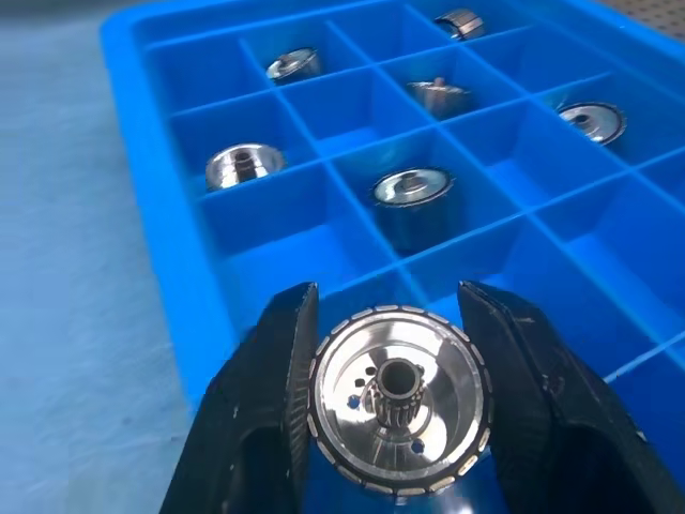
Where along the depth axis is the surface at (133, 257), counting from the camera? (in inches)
approximately 7.5 in
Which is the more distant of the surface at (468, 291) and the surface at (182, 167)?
the surface at (182, 167)
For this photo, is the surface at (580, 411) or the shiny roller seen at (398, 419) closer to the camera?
the surface at (580, 411)
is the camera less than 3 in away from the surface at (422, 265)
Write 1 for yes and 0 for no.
0
